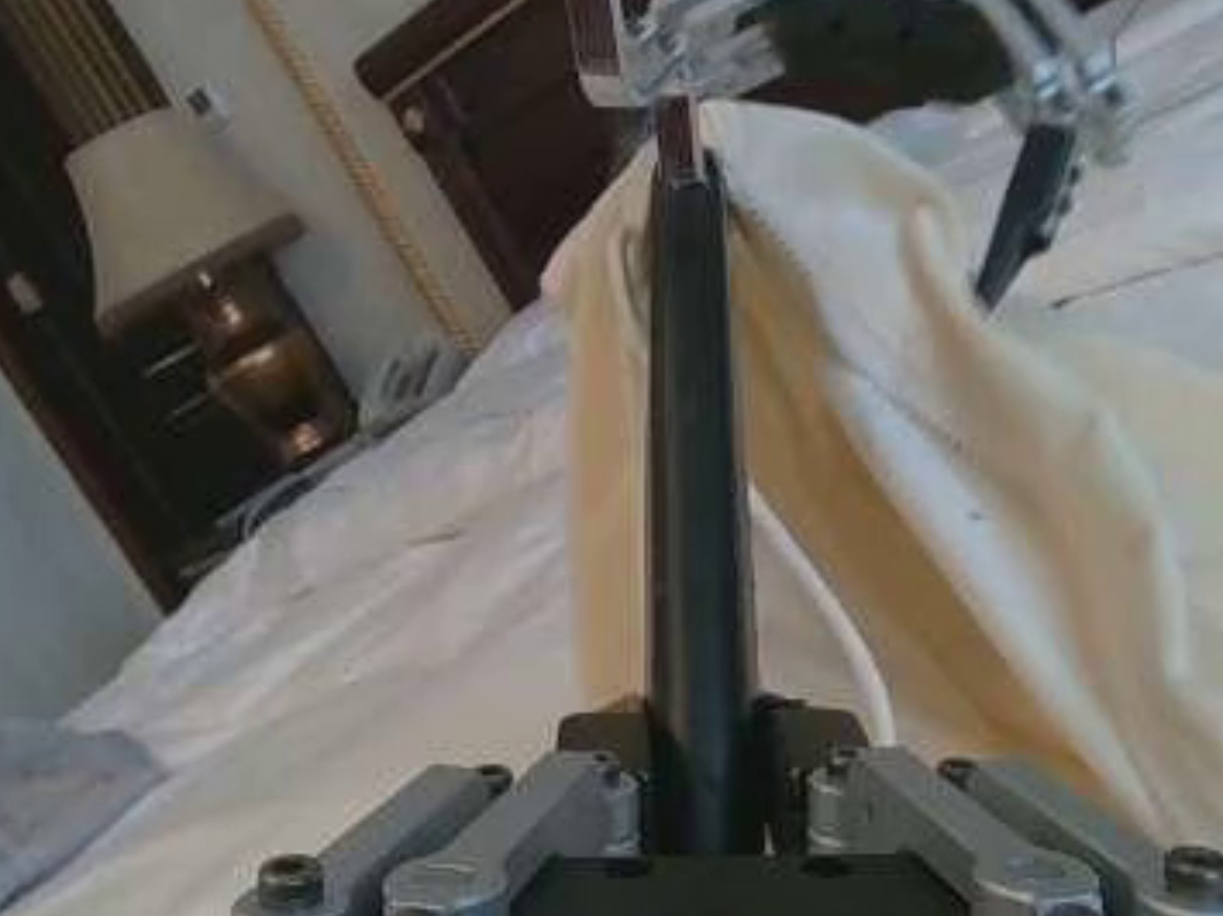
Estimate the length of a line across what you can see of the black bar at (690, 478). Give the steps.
Physical size ≈ 1.7 cm
Opposite edges: (649, 481), (742, 476)
Apparent size = √((742 - 649)² + (481 - 476)²) = 93 px
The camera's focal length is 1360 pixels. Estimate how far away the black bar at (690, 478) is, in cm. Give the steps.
Depth = focal length × physical size / apparent size = 1360 × 1.7 / 93 = 24.9 cm
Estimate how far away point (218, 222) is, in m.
2.492
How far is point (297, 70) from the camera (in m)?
2.569
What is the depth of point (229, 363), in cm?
263.0
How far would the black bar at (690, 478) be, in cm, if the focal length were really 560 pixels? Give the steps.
Depth = focal length × physical size / apparent size = 560 × 1.7 / 93 = 10.2 cm
